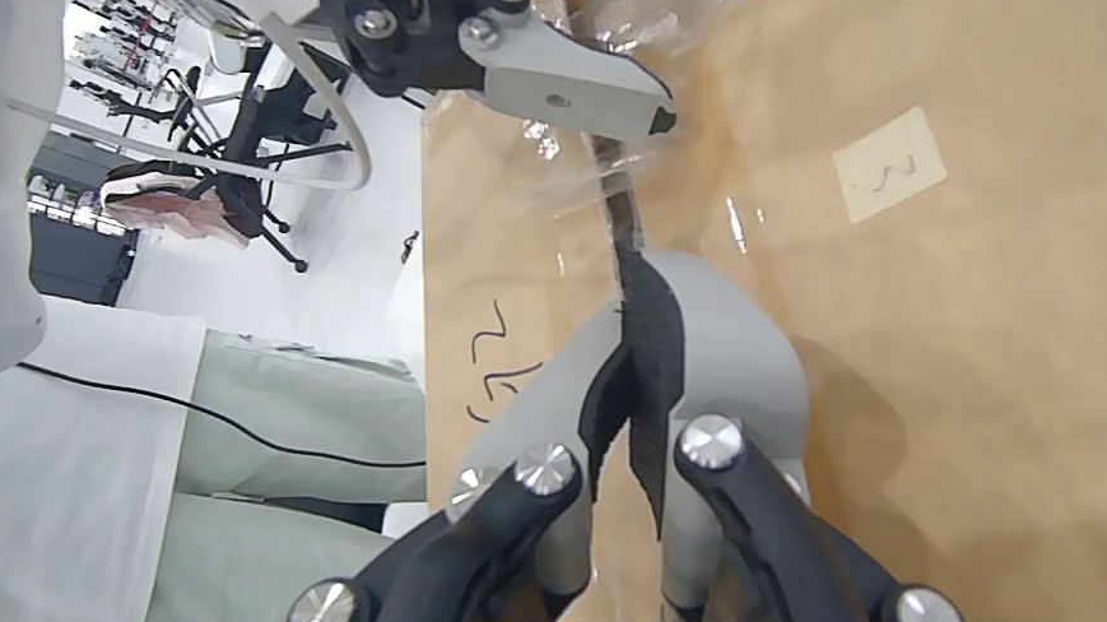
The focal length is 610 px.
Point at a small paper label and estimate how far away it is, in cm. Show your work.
Location: (896, 161)
Opposite edges: (840, 188), (934, 141)
Size in pixels = √((934 − 840)² + (188 − 141)²) = 105 px
Physical size ≈ 2.0 cm
Depth = focal length × physical size ÷ size in pixels = 610 × 2.0 ÷ 105 = 11.6 cm
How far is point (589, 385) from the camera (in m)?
0.102
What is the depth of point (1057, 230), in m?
0.100
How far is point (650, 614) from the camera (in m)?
0.140
